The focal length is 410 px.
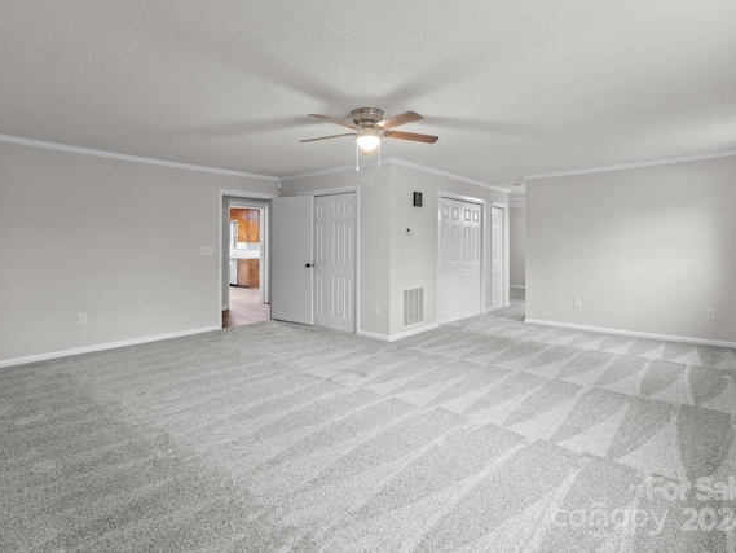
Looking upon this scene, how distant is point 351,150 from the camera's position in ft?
15.7

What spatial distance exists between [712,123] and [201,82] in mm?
4327

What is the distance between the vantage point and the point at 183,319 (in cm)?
553

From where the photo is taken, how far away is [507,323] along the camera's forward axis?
634 cm

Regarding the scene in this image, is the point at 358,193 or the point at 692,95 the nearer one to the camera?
the point at 692,95

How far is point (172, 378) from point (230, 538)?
2.37m

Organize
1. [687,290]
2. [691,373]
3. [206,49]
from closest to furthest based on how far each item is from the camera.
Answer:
[206,49]
[691,373]
[687,290]

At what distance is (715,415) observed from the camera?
2919 millimetres

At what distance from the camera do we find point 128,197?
4.96 metres

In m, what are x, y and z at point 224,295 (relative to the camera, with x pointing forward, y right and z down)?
(7.89, -2.80, 0.38)

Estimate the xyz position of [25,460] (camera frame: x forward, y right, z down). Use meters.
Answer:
(2.29, -1.95, 1.04)

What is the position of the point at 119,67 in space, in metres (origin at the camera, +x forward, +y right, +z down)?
(2.54, -1.56, -1.31)

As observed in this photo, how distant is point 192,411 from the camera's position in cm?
298

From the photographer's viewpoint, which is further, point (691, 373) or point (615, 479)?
point (691, 373)

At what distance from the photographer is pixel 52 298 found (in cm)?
442

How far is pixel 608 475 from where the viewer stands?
2145 mm

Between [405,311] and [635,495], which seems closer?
[635,495]

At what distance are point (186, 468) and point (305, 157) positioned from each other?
3.83 meters

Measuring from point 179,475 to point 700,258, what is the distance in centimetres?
592

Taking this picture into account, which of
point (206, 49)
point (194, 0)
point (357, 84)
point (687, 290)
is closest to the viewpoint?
point (194, 0)

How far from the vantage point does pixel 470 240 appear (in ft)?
22.7

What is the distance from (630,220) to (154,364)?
604cm

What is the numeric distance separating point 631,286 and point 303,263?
15.1 feet
